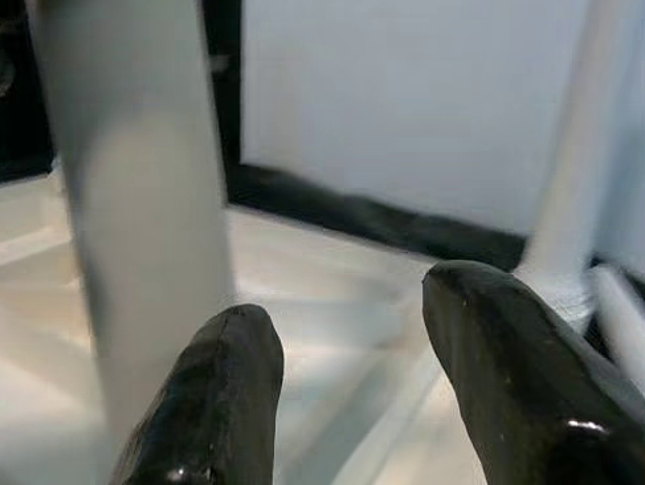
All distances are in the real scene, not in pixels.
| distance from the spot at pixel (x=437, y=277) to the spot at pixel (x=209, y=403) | 4.6 centimetres |
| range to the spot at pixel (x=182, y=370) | 7.1 centimetres |
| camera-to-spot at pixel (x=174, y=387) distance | 6.7 centimetres |
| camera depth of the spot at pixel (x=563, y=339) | 6.9 centimetres |
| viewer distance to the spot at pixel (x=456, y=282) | 8.5 centimetres |
